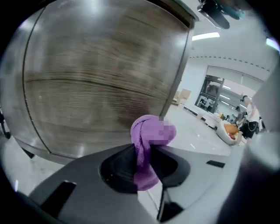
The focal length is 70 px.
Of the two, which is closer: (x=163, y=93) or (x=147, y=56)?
(x=147, y=56)

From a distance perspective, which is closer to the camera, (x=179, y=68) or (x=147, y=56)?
(x=147, y=56)

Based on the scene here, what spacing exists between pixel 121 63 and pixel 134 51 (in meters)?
0.029

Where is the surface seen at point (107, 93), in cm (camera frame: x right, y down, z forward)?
(-5.6, -3.1, 10.2)

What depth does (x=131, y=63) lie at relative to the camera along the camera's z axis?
0.302 feet

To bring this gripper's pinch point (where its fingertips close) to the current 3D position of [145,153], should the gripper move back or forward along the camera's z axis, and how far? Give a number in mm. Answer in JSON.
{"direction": "back", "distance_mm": 24}

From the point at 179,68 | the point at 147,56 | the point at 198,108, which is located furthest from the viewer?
the point at 198,108

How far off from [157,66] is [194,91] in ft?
12.930

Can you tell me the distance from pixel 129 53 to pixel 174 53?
0.093 metres

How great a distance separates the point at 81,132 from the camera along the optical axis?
0.119m

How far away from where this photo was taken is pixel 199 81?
8.220 feet

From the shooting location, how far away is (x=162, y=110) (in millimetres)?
160

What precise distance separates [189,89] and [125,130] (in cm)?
407.3

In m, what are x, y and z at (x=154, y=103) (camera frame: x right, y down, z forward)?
(0.030, -0.019, 0.142)

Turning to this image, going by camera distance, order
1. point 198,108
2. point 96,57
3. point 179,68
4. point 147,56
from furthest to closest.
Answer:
point 198,108
point 179,68
point 147,56
point 96,57

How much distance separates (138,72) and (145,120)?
8.3cm

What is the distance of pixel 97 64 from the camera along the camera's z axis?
0.077m

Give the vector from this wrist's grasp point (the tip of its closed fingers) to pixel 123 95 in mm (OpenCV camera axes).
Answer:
(-38, -82, 5)

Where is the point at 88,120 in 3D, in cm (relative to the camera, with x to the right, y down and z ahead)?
(-10.4, 1.8, 11.2)

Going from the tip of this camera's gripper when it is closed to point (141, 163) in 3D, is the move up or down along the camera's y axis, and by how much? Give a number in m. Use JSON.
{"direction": "down", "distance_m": 0.026}

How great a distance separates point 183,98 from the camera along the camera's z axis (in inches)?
114.58

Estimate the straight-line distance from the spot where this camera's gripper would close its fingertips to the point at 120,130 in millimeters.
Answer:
70

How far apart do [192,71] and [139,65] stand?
14.304 ft

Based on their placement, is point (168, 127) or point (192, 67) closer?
point (168, 127)

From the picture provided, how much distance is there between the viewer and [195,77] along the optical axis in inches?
103.26

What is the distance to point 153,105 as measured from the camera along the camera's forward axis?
0.478 feet

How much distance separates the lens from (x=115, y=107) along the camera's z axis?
12.0 centimetres
